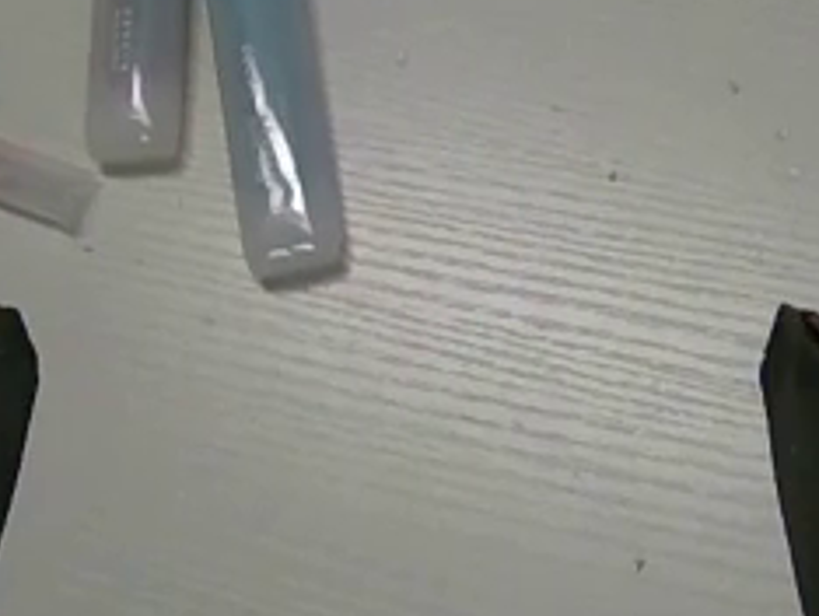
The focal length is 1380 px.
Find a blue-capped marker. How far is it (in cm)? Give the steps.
Location: (264, 47)
Endpoints: (215, 63), (316, 47)
Apparent size = sqrt((316 - 215)^2 + (63 - 47)^2) = 102 px
Actual size: about 2.5 cm
Depth = focal length * actual size / apparent size = 1380 * 2.5 / 102 = 33.8 cm
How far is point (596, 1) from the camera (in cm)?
34.3
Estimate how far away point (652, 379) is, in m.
0.31
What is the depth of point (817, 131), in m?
0.33
